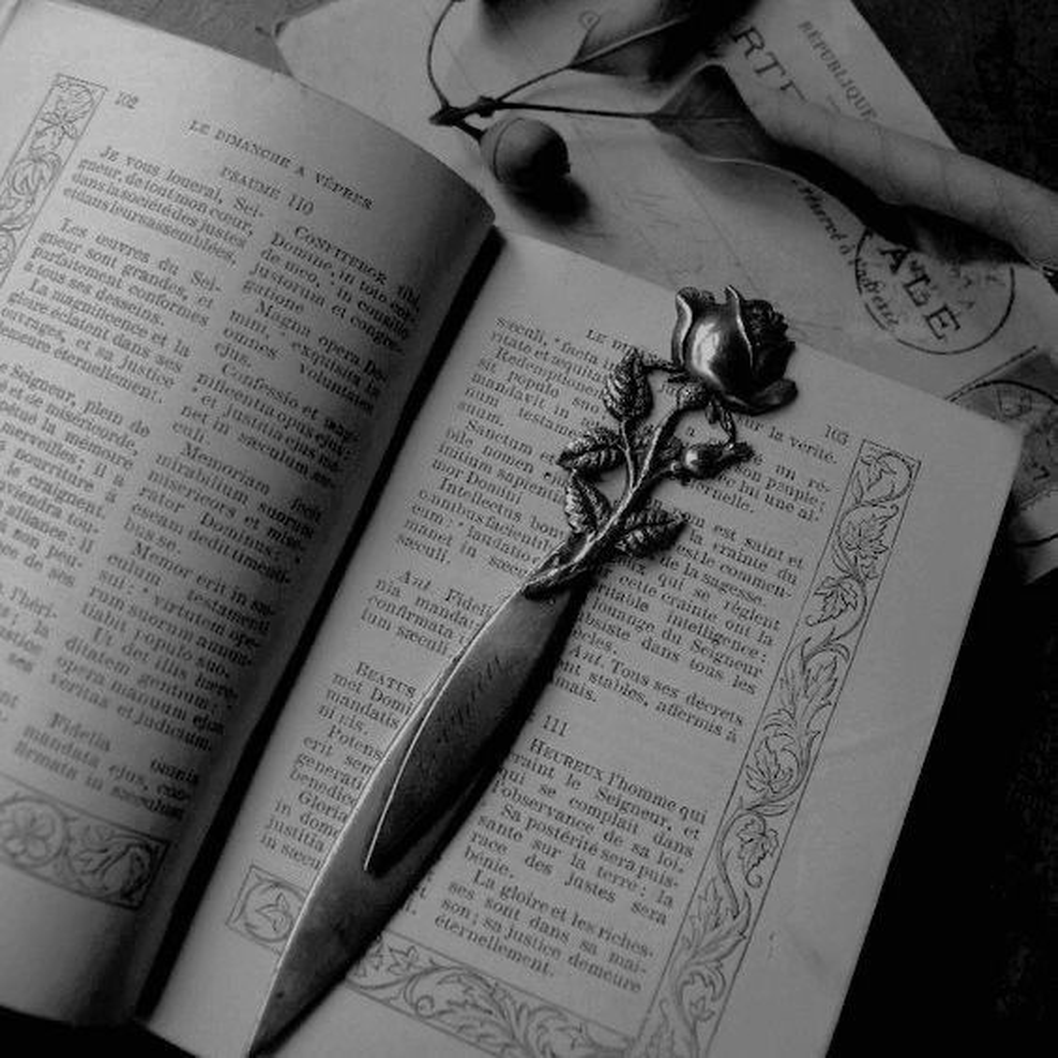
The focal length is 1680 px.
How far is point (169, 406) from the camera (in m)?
0.250
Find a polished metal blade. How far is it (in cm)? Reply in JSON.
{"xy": [417, 798], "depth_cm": 25.1}
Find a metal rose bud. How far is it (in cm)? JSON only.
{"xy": [734, 349], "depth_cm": 26.7}
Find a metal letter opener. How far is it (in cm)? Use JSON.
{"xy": [529, 631], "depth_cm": 25.8}
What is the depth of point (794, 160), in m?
0.293
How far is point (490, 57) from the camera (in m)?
0.302
